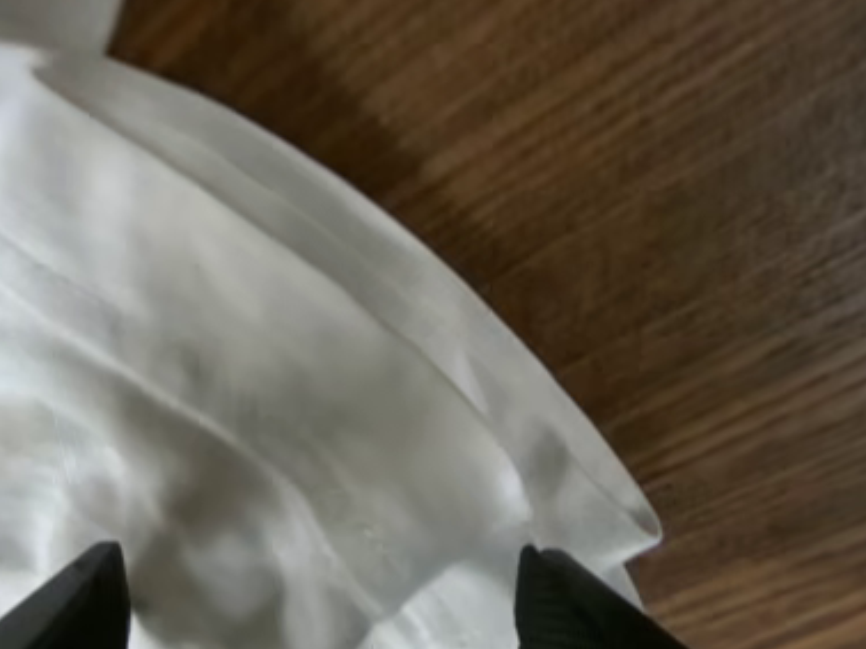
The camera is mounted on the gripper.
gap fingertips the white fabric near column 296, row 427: 22 millimetres
